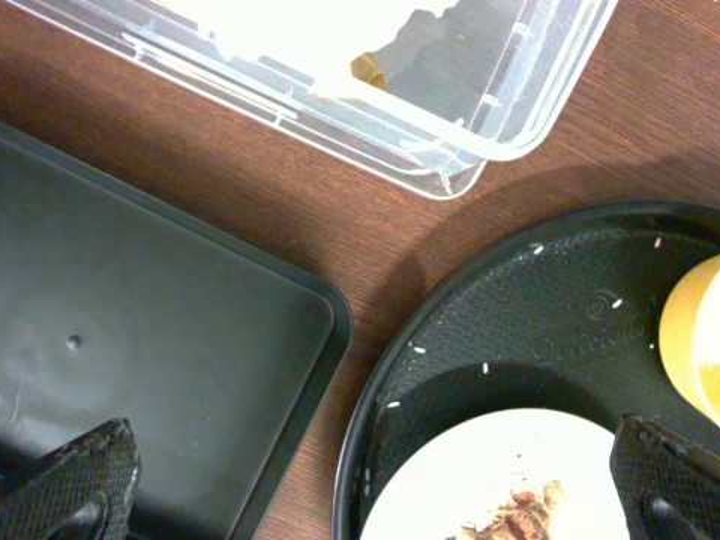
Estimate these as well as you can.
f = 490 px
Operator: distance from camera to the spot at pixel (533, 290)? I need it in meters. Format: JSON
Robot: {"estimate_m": 0.287}
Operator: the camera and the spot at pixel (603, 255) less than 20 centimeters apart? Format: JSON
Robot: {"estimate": false}
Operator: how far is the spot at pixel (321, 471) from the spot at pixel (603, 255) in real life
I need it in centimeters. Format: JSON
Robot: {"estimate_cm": 21.2}
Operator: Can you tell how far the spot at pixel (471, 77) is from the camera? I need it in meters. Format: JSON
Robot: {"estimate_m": 0.288}
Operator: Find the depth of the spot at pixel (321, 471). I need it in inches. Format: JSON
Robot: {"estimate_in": 11.2}
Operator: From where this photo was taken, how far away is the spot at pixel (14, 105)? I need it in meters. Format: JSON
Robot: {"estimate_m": 0.277}
